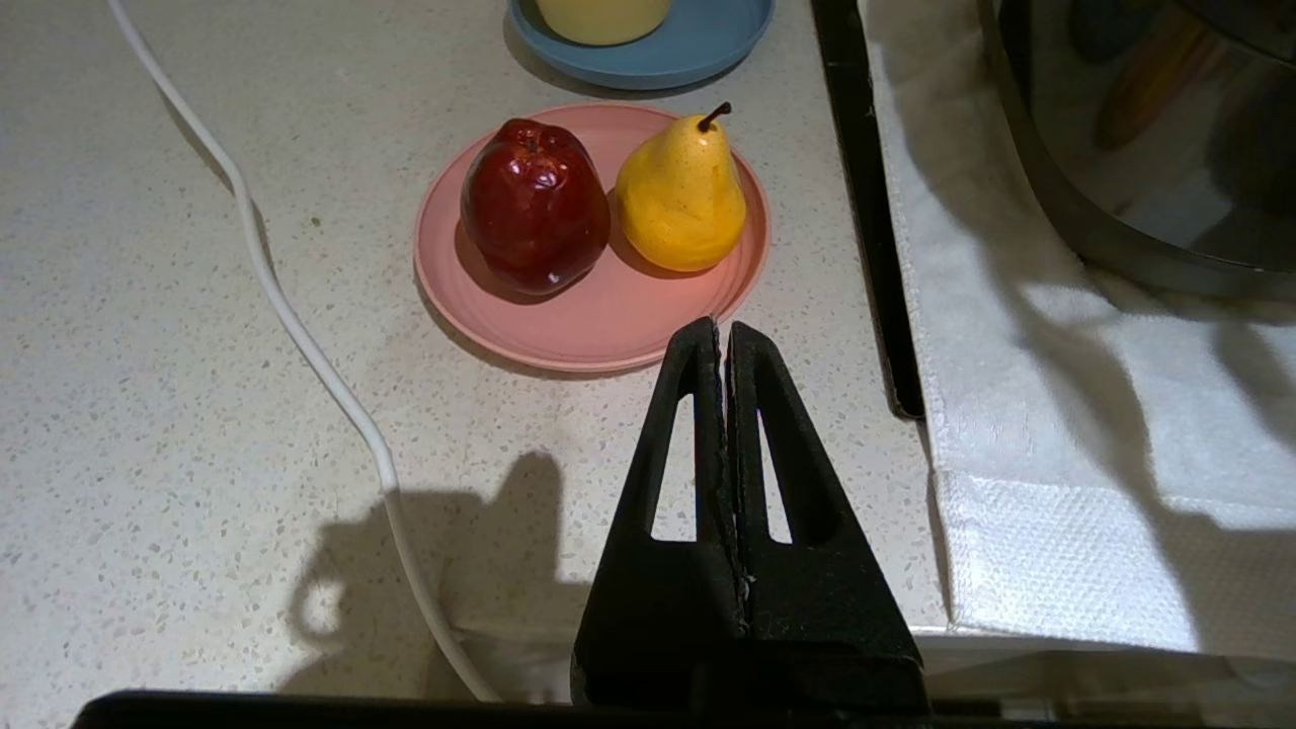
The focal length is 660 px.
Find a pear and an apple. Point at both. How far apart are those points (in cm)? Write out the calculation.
Pear: pixel (681, 197), depth ≈ 32.1 cm
Apple: pixel (532, 207), depth ≈ 30.5 cm
Gap across the image ≈ 7.1 cm
Depth gap = 32.1 - 30.5 = 1.6 cm
Straight-line distance = √(gap across the image² + depth gap²) = √(7.1² + 1.6²) = 7.3 cm
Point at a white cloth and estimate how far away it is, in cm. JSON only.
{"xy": [1063, 425], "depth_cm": 31.3}
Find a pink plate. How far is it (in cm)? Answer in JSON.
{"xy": [527, 339], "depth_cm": 33.5}
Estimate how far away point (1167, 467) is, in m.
0.30
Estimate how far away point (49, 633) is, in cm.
26.7
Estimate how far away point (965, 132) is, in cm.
40.9
